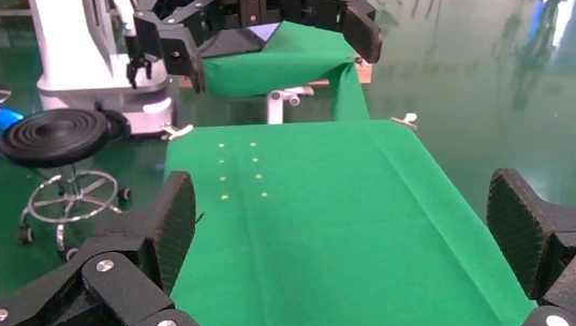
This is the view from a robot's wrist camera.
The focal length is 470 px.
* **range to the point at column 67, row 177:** 171.5 cm
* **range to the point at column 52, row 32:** 203.3 cm
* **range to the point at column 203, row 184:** 93.8 cm
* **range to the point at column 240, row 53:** 166.1 cm
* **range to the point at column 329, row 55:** 164.6 cm
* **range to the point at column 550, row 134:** 216.9 cm
